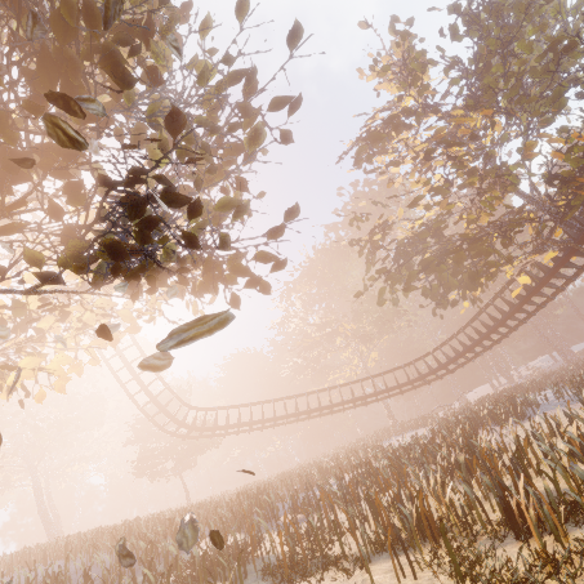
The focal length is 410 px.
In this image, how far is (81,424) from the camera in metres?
43.3

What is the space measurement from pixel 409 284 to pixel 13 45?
595 inches

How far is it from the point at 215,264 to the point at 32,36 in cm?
546

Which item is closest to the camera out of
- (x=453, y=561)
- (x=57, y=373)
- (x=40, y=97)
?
(x=40, y=97)

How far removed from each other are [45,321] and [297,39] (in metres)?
7.35

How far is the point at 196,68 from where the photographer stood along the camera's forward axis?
7770 millimetres

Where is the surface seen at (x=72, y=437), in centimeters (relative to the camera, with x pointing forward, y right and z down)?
(4746, -2600, 1733)

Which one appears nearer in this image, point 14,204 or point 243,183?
point 14,204

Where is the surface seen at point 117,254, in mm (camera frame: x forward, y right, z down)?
(6353, -2696, -560)

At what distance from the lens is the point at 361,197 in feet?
229

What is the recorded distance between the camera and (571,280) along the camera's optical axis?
2084cm

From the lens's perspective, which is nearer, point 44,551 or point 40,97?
point 40,97

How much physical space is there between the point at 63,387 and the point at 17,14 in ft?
26.2

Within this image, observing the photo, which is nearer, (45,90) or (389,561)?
(45,90)

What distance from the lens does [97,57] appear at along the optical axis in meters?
6.08

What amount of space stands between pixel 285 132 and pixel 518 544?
8.13m

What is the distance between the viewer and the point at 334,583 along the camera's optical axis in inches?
305

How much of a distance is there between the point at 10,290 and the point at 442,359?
5906 centimetres

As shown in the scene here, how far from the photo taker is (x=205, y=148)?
5.57 meters

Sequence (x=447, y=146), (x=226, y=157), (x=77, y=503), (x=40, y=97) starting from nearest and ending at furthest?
(x=40, y=97) < (x=226, y=157) < (x=447, y=146) < (x=77, y=503)

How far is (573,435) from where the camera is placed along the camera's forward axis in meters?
9.20

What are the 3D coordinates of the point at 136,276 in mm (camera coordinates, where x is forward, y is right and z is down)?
(7006, -2671, -246)

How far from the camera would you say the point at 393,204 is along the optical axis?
225ft
